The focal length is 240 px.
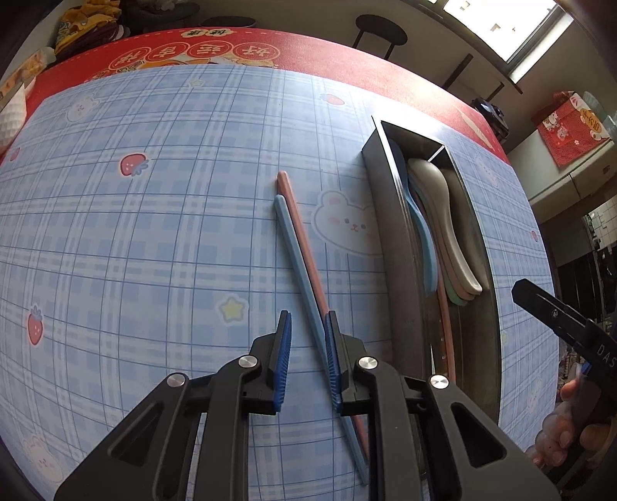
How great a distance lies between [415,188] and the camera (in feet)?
0.648

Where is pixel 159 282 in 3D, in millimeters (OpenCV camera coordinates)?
(-91, 16, 126)

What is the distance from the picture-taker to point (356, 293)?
0.159 metres

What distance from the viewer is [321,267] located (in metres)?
0.159

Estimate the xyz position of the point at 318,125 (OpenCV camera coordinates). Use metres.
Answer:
(0.012, -0.129, 0.209)

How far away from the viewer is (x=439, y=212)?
18.6cm

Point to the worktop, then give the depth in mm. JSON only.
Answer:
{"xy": [154, 231], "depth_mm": 135}

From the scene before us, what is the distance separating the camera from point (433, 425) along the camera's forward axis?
5.0 cm

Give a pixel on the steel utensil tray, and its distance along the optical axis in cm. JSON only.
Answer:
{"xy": [389, 239], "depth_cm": 16.5}

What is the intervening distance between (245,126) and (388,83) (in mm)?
285

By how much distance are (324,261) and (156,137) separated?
7.04 inches

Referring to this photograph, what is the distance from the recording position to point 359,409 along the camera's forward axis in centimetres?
6.5

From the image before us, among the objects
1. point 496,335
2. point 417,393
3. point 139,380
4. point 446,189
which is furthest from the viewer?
point 446,189

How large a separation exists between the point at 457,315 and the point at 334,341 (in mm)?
151

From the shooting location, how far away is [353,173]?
0.645ft

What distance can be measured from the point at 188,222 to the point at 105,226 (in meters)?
0.068

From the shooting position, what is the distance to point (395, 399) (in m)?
0.058

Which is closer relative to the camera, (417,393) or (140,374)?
(417,393)

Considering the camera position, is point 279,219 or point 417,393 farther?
point 279,219
